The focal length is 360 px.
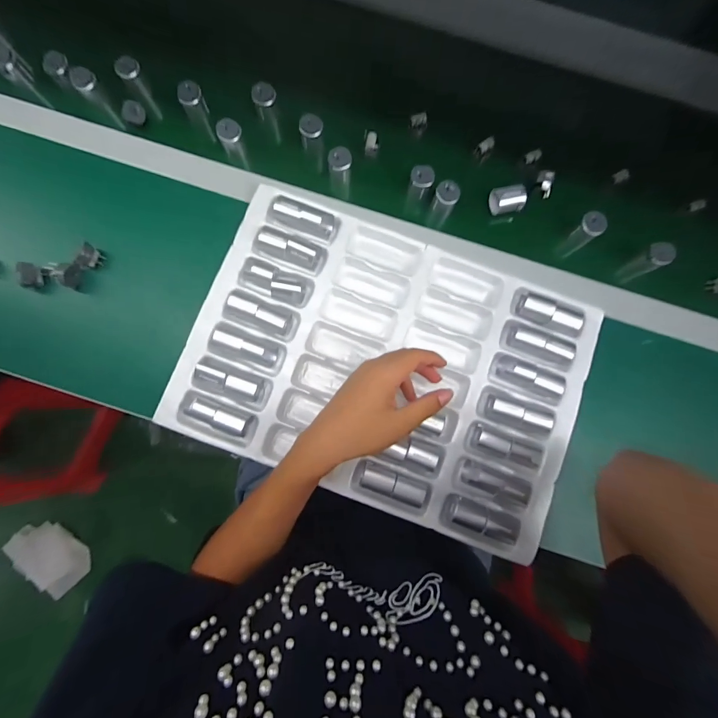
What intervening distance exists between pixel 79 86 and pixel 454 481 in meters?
0.673

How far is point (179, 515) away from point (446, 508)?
97.8 cm

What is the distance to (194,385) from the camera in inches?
16.38

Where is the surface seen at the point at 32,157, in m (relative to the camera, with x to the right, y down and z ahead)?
(-0.437, -0.269, 0.477)

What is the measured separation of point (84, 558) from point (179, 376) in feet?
3.392

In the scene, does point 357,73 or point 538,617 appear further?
point 538,617

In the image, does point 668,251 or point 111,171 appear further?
point 111,171

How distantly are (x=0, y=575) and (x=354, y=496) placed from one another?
125.8 cm

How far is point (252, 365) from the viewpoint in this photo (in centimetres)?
42.3

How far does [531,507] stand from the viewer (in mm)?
412

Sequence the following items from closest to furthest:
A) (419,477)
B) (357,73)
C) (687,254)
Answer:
1. (419,477)
2. (687,254)
3. (357,73)

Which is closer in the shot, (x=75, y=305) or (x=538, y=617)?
(x=75, y=305)

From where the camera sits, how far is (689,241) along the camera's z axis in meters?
0.488

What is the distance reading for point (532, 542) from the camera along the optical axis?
40.2 centimetres

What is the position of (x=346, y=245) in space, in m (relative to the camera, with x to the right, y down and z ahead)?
(-0.016, -0.141, 0.447)

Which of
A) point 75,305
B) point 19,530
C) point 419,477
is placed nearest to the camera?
point 419,477

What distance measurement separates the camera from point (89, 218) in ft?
1.708

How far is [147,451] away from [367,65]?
1.118m

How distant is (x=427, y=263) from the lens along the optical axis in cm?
44.2

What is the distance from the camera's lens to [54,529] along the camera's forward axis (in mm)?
1026

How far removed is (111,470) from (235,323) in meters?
0.935

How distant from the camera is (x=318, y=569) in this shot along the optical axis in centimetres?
35.3

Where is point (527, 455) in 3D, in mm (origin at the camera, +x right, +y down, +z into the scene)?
(191, 110, 407)
